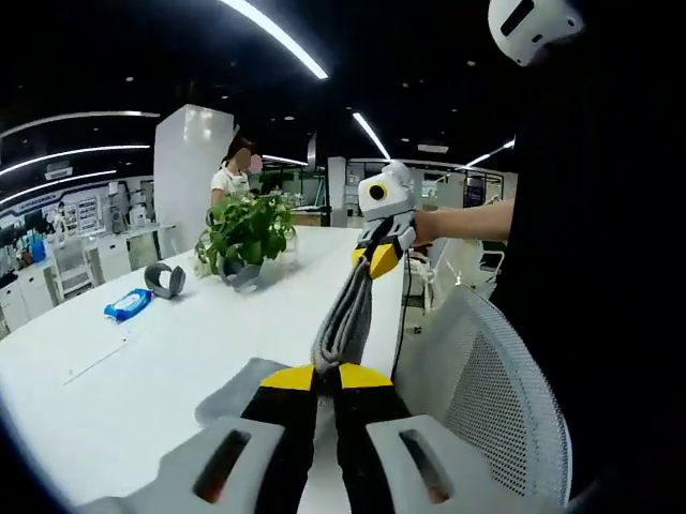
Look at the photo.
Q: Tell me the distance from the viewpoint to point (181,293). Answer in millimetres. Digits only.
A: 636
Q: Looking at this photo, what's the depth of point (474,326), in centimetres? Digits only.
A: 24.7
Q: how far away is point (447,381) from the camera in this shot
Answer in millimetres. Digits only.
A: 249
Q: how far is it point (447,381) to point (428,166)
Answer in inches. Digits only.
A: 266.2
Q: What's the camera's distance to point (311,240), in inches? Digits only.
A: 55.2
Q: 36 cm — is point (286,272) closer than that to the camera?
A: Nope.
